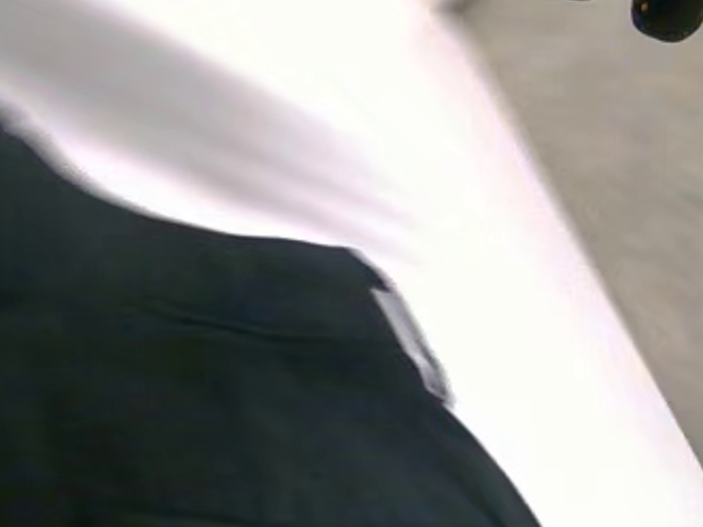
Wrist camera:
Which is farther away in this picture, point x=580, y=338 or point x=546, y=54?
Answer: Point x=546, y=54
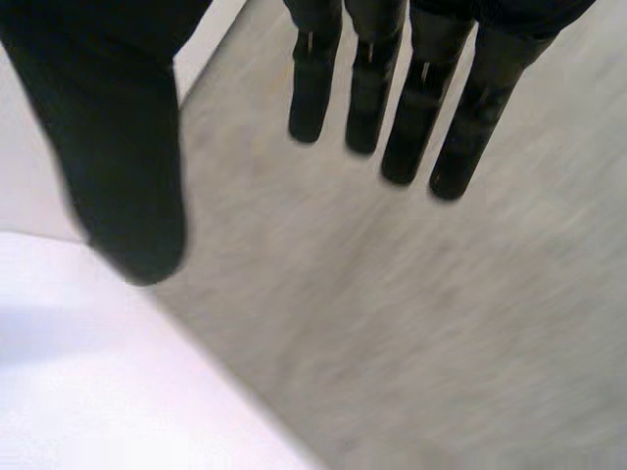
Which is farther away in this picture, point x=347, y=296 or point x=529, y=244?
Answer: Point x=347, y=296
